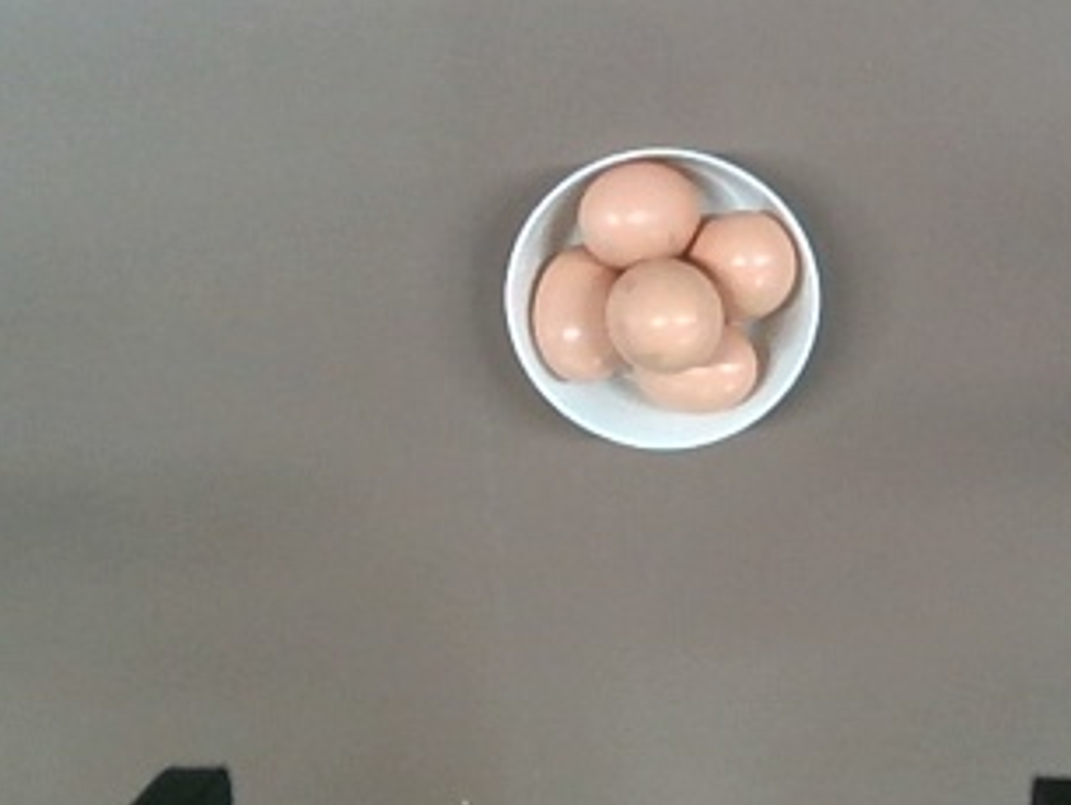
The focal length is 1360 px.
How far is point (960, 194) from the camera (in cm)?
55.7
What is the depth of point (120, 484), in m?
0.59
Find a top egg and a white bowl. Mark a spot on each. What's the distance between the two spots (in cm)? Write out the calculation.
Top egg: pixel (642, 204), depth ≈ 50.2 cm
White bowl: pixel (610, 411), depth ≈ 53.6 cm
Gap across the image ≈ 8.0 cm
Depth gap = 53.6 - 50.2 = 3.4 cm
Straight-line distance = sqrt(gap across the image^2 + depth gap^2) = sqrt(8.0^2 + 3.4^2) = 8.7 cm
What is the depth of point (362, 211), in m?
0.55
